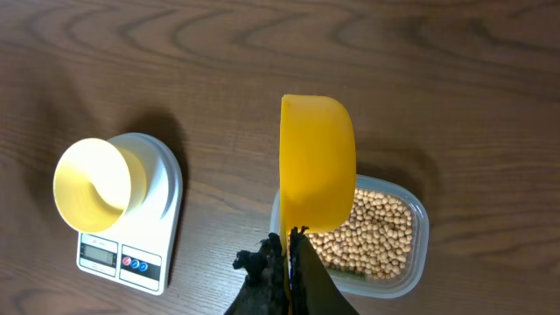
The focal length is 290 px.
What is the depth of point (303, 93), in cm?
38.3
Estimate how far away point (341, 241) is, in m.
0.312
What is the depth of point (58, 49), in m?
0.473
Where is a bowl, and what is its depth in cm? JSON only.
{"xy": [383, 289], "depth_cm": 28.7}
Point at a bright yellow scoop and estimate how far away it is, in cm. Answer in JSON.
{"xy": [316, 173], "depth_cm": 10.0}
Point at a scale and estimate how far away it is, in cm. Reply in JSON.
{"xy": [123, 254], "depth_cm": 41.0}
